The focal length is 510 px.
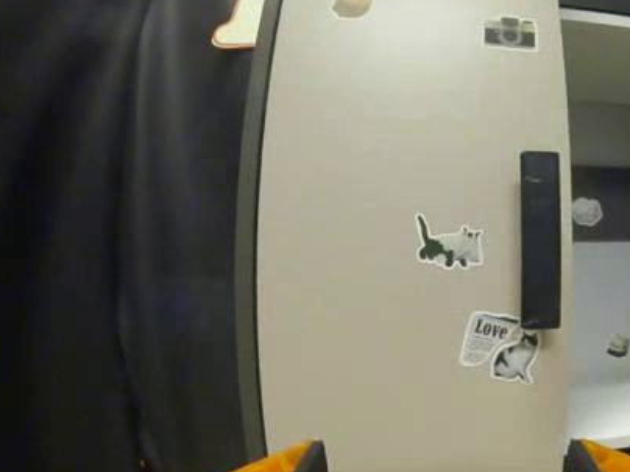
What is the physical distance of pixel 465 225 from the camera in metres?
0.369

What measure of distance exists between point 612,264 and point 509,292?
38.1cm

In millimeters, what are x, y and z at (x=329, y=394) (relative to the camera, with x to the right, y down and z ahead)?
(7, 145, 385)

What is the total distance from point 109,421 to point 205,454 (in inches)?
7.95

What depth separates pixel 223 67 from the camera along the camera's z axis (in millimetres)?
896

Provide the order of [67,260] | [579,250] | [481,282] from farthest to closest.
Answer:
[67,260]
[579,250]
[481,282]

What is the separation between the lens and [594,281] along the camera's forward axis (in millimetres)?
629

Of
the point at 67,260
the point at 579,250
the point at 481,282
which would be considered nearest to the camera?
the point at 481,282

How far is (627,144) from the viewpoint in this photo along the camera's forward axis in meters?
0.615

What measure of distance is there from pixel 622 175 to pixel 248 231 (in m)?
0.550

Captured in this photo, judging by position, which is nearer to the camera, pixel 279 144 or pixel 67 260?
pixel 279 144

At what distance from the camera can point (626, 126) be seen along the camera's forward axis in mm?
615

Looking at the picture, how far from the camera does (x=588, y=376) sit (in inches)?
23.40

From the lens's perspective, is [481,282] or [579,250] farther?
[579,250]

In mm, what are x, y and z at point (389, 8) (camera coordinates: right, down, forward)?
(54, -225, 391)

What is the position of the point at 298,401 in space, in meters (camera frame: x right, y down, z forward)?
(-0.019, 0.152, 0.390)

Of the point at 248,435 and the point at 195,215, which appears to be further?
the point at 195,215

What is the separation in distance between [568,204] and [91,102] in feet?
2.671

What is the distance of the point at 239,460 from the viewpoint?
88.9cm

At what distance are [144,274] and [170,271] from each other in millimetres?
58

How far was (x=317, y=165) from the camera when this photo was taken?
39.4cm

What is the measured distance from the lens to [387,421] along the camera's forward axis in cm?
37.5

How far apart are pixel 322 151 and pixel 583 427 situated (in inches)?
14.80
